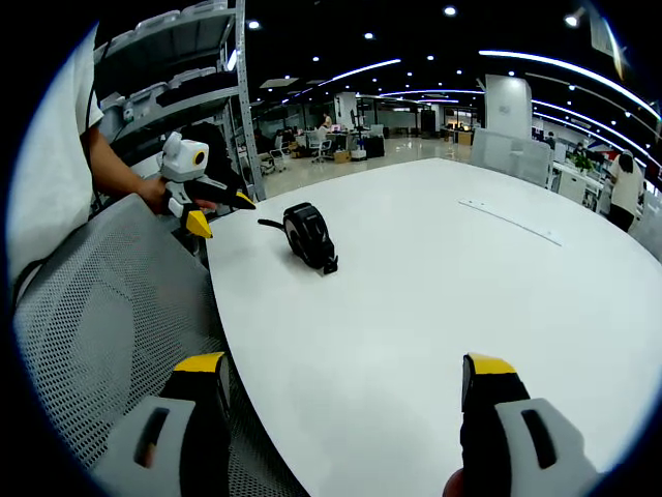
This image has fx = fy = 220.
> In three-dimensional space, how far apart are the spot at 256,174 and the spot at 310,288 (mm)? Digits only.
931
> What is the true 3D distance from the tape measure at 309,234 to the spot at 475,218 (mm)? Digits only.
368
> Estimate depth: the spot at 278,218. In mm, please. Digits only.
511
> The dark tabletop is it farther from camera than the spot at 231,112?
Not in this picture
